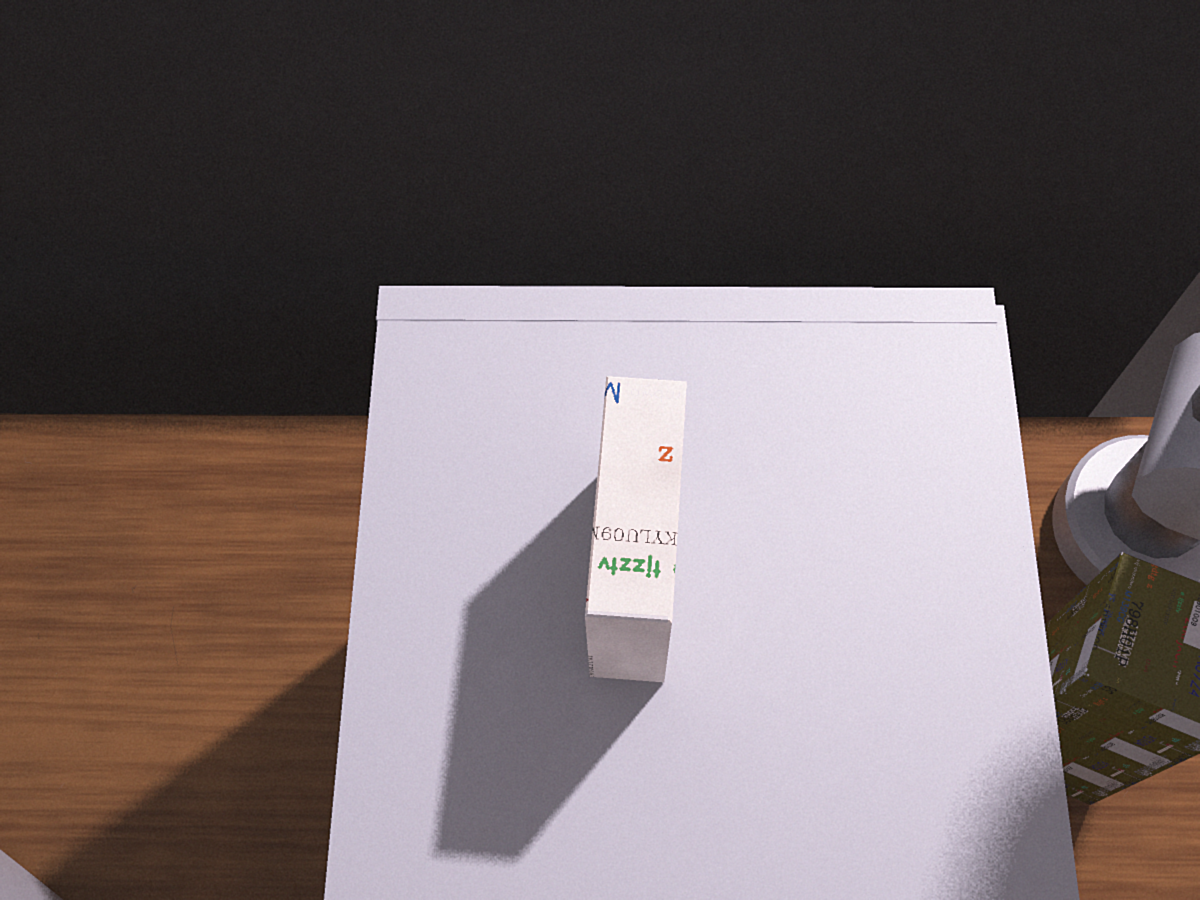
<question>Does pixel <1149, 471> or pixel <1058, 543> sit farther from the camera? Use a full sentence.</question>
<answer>Ranking pixel <1149, 471> and pixel <1058, 543> by depth, the farther comes out as pixel <1058, 543>.</answer>
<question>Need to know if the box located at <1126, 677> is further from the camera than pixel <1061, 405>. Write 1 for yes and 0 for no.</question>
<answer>0</answer>
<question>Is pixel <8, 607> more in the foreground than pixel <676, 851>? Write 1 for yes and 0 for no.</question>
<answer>0</answer>
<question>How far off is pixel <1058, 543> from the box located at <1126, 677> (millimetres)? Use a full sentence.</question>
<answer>The straight-line distance between the box located at <1126, 677> and pixel <1058, 543> is 241 mm.</answer>
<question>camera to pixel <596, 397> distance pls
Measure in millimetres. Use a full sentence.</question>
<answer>Seen from the camera, pixel <596, 397> lies at a depth of 519 mm.</answer>
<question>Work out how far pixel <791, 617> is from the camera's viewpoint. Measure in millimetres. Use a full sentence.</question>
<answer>In this image, the depth of pixel <791, 617> is roughly 482 mm.</answer>
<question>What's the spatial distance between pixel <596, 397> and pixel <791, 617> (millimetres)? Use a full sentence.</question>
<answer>The 3D distance between pixel <596, 397> and pixel <791, 617> comes to 115 mm.</answer>
